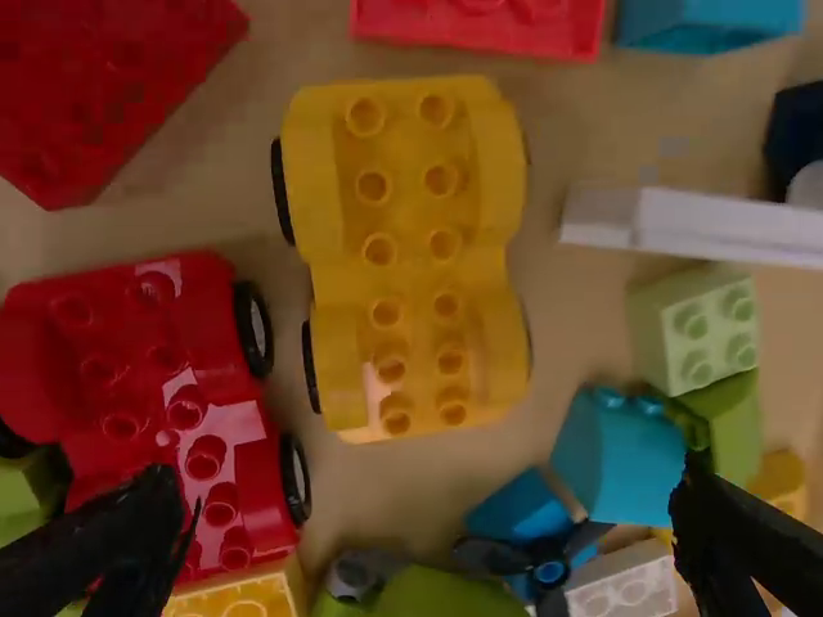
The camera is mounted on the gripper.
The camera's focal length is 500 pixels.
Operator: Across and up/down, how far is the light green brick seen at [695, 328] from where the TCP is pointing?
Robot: 8.4cm to the right / 0.0cm up
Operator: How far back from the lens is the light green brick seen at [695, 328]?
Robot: 15.5cm
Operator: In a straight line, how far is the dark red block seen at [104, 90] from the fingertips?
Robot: 11.0cm
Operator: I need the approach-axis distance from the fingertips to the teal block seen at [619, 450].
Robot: 5.6cm
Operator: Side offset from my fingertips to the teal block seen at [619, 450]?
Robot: 6.3cm to the right
